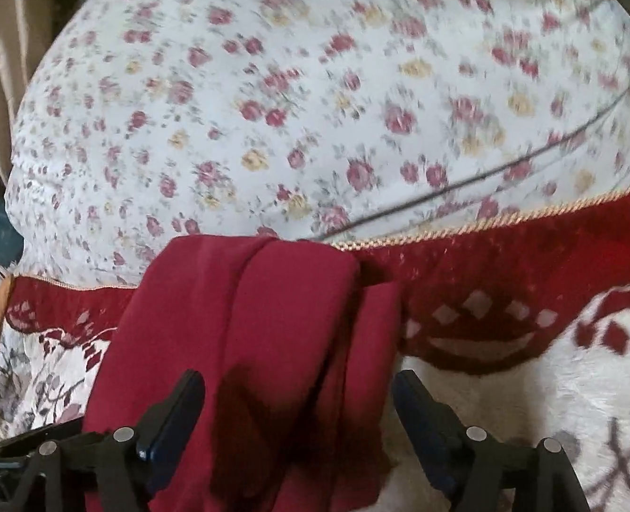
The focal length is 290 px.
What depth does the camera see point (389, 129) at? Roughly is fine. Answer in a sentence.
Point (389, 129) sits 9 inches from the camera.
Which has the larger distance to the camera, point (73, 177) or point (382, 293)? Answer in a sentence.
Between point (73, 177) and point (382, 293), the greater distance from the camera belongs to point (73, 177).
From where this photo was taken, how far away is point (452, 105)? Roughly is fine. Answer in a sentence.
The depth of point (452, 105) is 8 inches.
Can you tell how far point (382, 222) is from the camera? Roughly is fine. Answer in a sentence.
Point (382, 222) sits 10 inches from the camera.
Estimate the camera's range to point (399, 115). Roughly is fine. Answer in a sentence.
The distance from the camera to point (399, 115) is 9 inches.
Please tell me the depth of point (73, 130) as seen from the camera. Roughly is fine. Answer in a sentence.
The camera's distance to point (73, 130) comes out to 13 inches.
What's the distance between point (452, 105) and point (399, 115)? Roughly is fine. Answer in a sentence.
A string stretched from point (452, 105) to point (399, 115) would measure 2 inches.
